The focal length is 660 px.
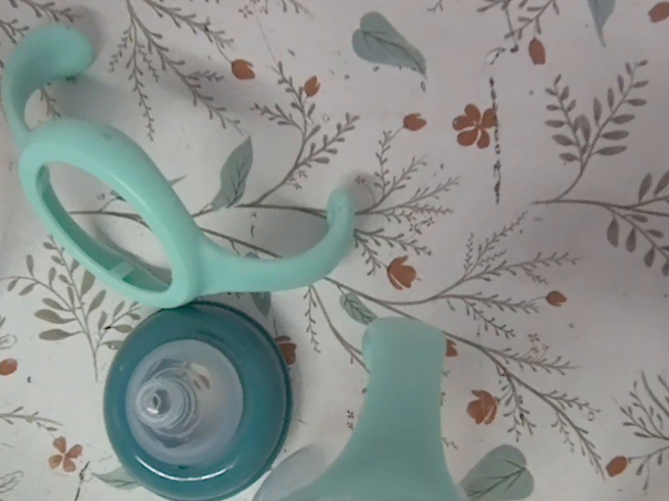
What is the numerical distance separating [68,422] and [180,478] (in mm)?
55

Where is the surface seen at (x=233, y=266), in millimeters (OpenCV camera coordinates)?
(-33, 6, 218)

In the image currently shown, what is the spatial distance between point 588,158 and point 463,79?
0.056m

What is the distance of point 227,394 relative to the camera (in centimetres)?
22.0

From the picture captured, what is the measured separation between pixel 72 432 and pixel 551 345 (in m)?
0.183

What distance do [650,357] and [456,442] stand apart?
7.8cm

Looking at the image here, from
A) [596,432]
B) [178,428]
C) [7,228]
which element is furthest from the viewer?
[7,228]

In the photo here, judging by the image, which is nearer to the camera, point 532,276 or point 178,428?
point 178,428

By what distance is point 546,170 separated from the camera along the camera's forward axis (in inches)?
10.05

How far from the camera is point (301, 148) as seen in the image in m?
0.262

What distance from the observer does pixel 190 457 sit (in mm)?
217

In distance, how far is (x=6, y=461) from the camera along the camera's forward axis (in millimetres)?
244

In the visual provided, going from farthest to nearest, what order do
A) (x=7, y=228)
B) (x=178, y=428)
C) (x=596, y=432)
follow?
(x=7, y=228) > (x=596, y=432) > (x=178, y=428)

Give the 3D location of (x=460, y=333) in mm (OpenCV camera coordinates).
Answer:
(48, 30, 245)

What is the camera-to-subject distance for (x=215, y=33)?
27.3 cm

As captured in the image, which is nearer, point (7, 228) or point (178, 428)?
point (178, 428)

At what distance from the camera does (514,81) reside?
10.35 inches

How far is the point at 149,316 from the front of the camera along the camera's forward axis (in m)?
0.237

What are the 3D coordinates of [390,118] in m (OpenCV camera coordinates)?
(0.022, -0.046, 0.262)

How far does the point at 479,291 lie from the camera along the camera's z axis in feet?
0.811

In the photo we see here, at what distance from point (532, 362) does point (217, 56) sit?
0.165 metres
